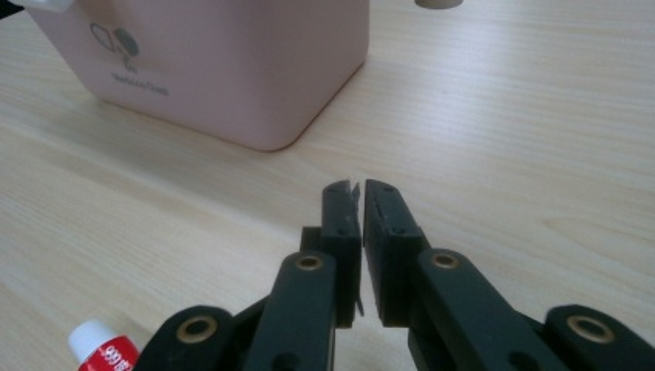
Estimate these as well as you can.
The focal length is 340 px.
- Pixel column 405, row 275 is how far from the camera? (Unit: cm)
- I'd say 7.6 cm.
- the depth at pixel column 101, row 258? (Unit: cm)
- Maybe 17.3 cm.
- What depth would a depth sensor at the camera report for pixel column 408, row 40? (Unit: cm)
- It's about 30.6 cm away.
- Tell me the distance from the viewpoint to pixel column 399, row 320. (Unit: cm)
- Close to 7.8 cm.
